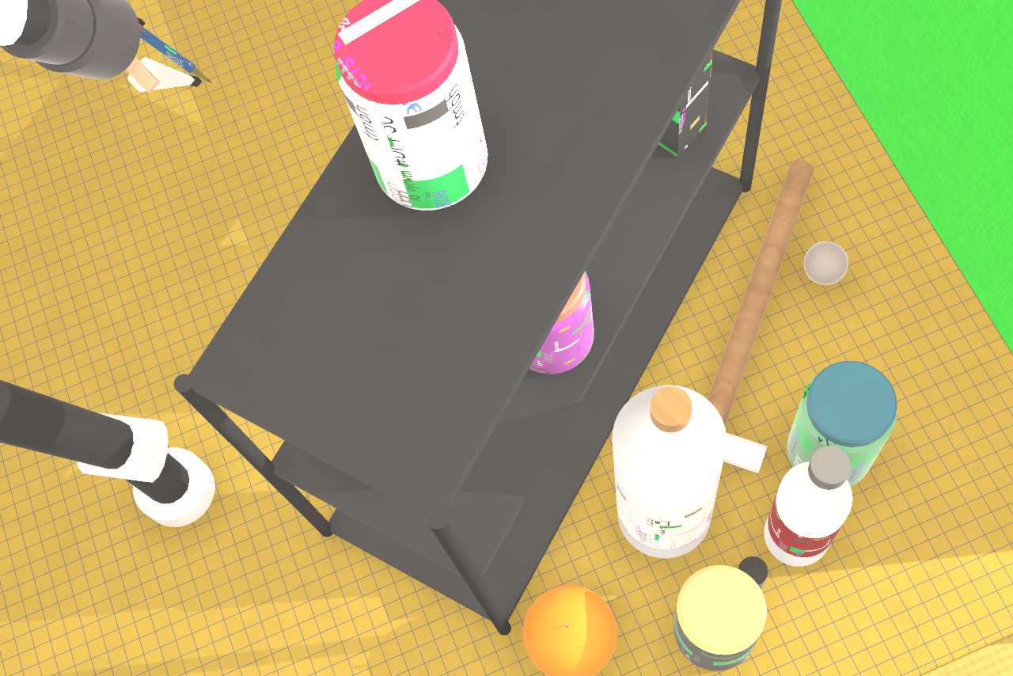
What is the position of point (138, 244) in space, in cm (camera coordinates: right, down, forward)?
(-39.3, -10.0, 137.2)

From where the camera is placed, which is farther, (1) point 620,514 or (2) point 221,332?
(1) point 620,514

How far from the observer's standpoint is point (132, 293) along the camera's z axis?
4.430 ft

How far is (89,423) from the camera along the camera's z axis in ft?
3.327

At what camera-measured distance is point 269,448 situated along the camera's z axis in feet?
4.170

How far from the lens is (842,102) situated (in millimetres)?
1352

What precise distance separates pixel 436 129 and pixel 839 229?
0.642 meters

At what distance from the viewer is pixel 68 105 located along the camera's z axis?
4.747 ft

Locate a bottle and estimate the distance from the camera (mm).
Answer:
(667,469), 961 mm

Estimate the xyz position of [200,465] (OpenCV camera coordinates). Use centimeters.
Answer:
(-29.5, 12.2, 123.7)

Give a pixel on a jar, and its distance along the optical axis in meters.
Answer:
[844, 415], 1.075 meters

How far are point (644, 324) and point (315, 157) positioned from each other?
407 mm

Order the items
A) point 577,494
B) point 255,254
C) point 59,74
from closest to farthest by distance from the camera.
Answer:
point 577,494 → point 255,254 → point 59,74

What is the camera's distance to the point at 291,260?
0.872 meters

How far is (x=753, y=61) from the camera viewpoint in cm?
138.1

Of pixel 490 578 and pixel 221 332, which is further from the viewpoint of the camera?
pixel 490 578

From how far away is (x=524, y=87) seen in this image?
90.5 centimetres

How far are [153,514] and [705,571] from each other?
524 millimetres

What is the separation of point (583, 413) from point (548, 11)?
0.442 m
